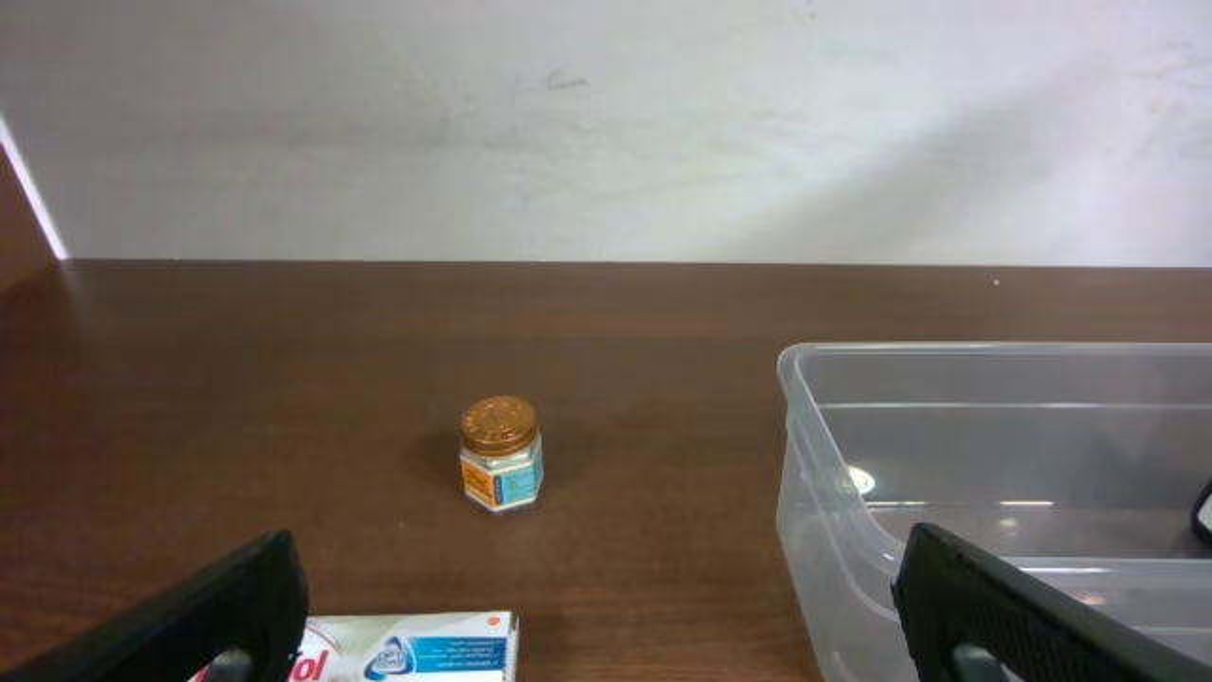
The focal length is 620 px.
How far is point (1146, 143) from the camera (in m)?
0.582
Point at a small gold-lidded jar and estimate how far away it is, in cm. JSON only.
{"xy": [502, 442], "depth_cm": 31.8}
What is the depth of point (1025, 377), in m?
0.295
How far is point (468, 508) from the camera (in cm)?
33.9
